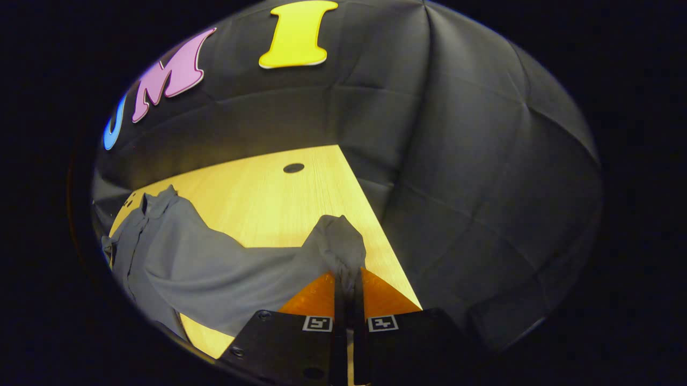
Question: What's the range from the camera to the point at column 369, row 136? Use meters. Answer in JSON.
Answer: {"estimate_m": 0.471}

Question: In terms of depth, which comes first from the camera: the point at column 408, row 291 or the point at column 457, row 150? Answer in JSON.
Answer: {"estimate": "point at column 408, row 291"}

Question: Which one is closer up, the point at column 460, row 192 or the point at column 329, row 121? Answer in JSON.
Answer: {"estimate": "point at column 460, row 192"}

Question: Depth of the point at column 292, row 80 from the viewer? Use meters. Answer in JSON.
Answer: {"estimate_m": 0.314}

